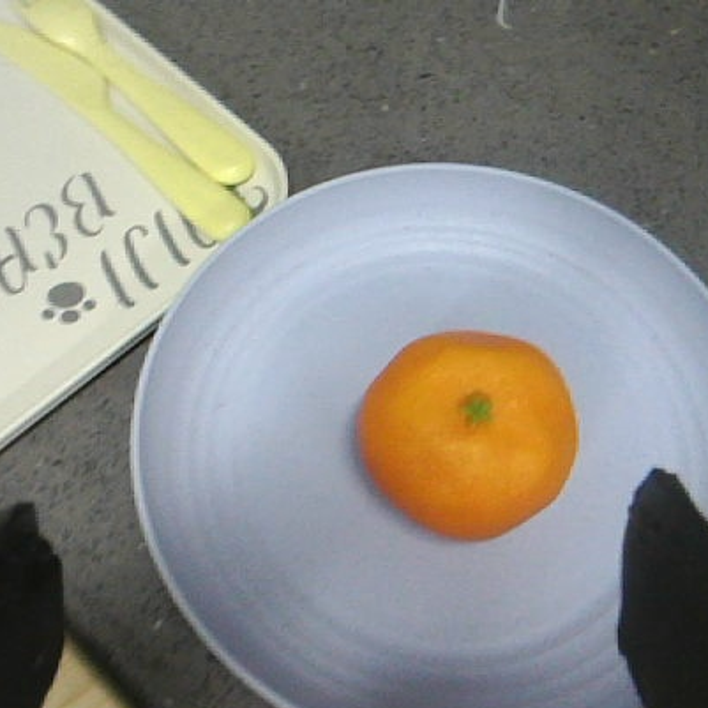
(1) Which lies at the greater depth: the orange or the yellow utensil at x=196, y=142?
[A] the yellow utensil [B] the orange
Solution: A
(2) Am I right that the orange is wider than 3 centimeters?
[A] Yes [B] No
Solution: A
